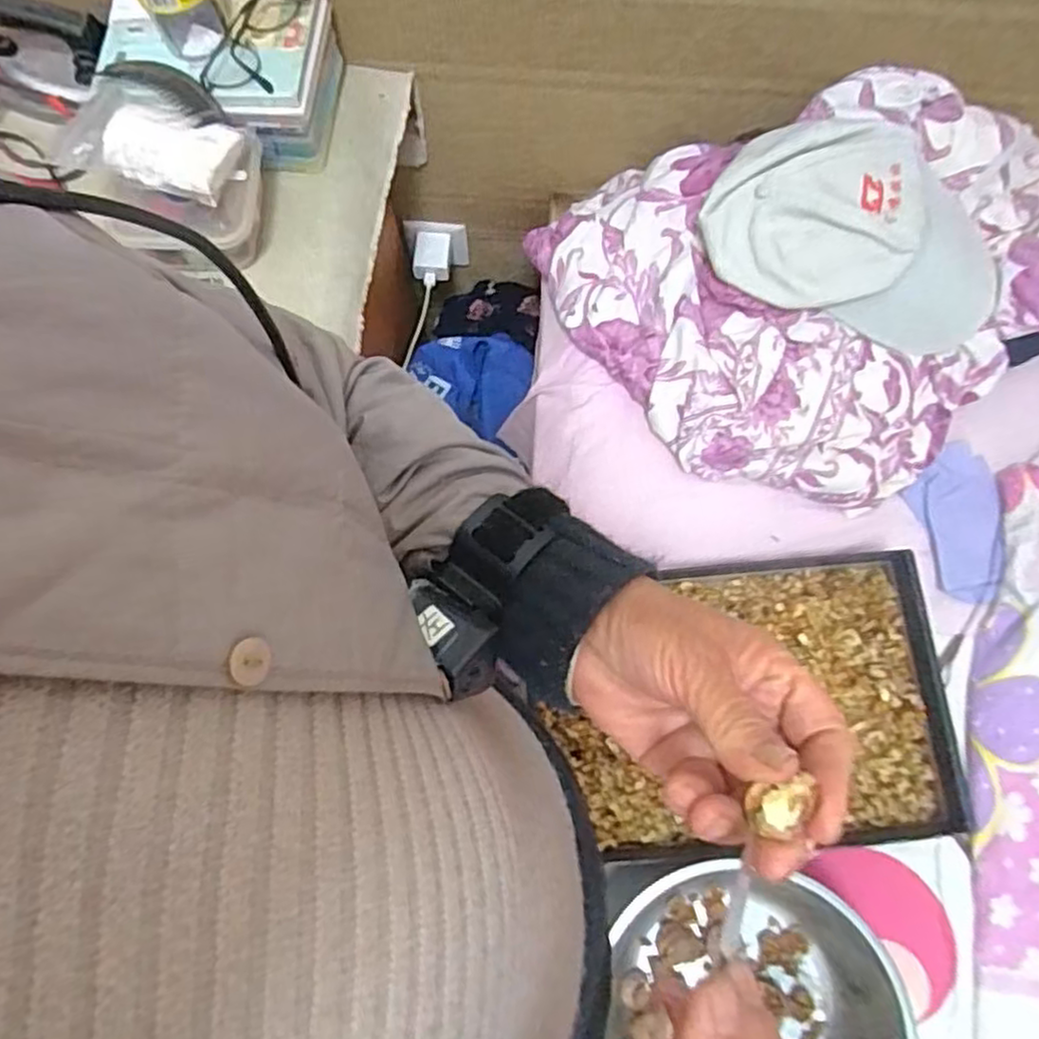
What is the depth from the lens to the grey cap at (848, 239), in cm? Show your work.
Edges: (700, 237), (983, 237)
Actual size parallel to the image plane ~ 26.9 cm
Apparent size = 983 - 700 = 283 px
Focal length ~ 720 px
Depth = focal length * actual size / apparent size = 720 * 26.9 / 283 = 68.4 cm
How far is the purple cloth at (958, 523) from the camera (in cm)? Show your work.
Edges: (936, 456), (993, 594)
Actual size parallel to the image plane ~ 15.0 cm
Apparent size = sqrt((993 - 936)**2 + (594 - 456)**2) = 149 px
Depth = focal length * actual size / apparent size = 720 * 15.0 / 149 = 72.5 cm
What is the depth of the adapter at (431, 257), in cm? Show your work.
Edges: (432, 231), (432, 284)
Actual size parallel to the image plane ~ 7.2 cm
Apparent size = 284 - 231 = 53 px
Depth = focal length * actual size / apparent size = 720 * 7.2 / 53 = 97.8 cm
